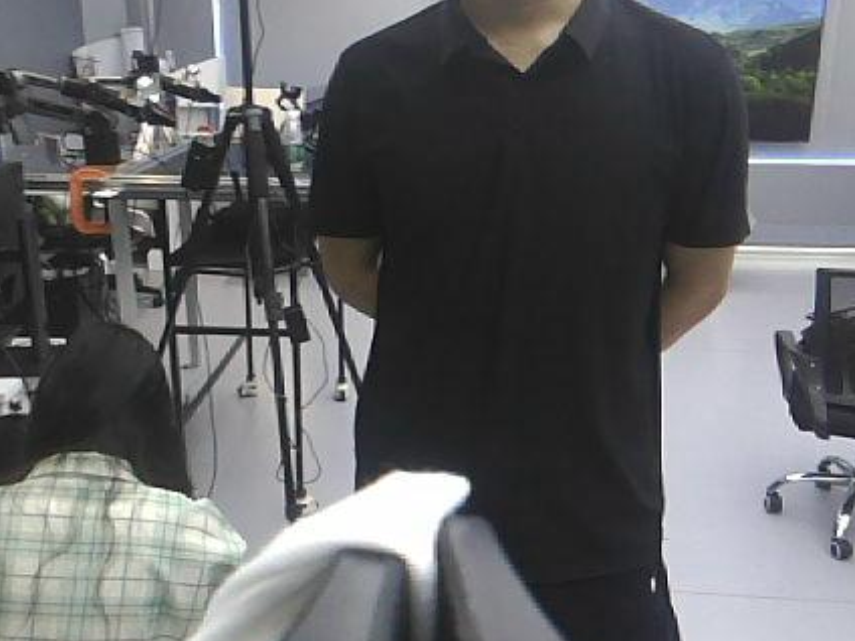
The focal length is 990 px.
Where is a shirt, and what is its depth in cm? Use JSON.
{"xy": [521, 198], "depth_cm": 101.0}
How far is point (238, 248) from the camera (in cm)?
280.4
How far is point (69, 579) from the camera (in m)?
1.09
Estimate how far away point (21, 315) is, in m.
2.56
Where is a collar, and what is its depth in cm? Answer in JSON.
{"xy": [458, 37], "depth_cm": 99.5}
